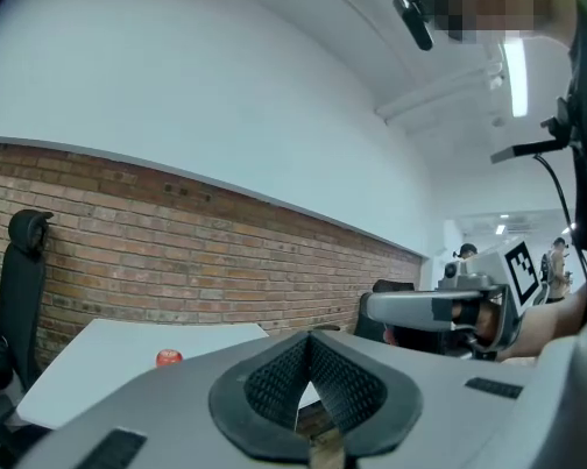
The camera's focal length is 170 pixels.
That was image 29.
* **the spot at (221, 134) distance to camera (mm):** 726
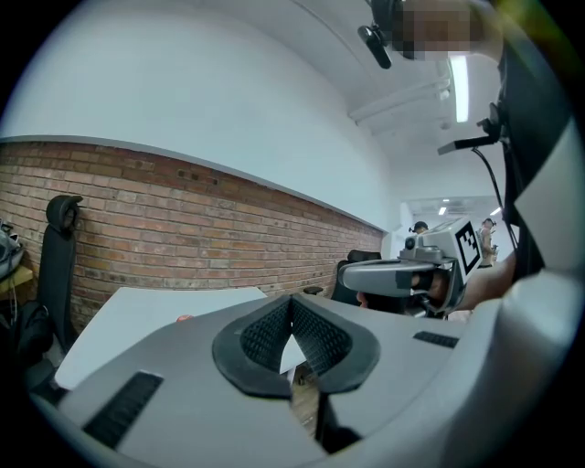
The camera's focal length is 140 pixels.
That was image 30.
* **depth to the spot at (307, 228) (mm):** 1155
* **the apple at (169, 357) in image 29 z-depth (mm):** 357
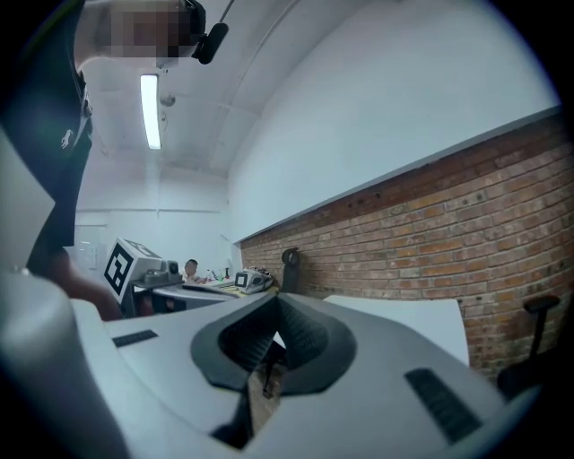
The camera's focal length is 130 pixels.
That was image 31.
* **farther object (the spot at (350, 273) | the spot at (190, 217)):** spot at (190, 217)
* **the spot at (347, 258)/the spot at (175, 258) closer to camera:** spot at (347, 258)
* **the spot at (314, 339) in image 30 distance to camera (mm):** 79
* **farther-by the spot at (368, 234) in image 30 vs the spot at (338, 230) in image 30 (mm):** 591
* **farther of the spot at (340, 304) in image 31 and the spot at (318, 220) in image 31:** spot at (318, 220) in image 31
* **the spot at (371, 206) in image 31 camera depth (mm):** 721
